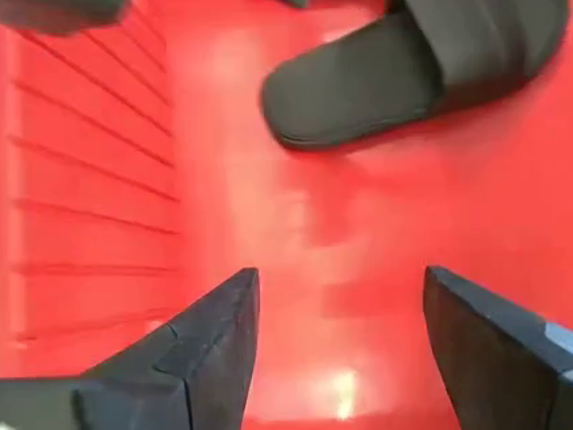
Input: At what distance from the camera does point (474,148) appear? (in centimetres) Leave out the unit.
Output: 36.4
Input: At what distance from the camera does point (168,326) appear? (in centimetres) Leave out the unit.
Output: 7.6
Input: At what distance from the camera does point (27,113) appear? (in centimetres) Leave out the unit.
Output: 23.1
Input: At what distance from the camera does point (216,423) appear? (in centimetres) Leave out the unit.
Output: 7.3
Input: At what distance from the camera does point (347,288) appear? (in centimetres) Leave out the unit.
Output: 36.8
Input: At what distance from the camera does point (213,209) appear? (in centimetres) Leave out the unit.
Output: 40.1
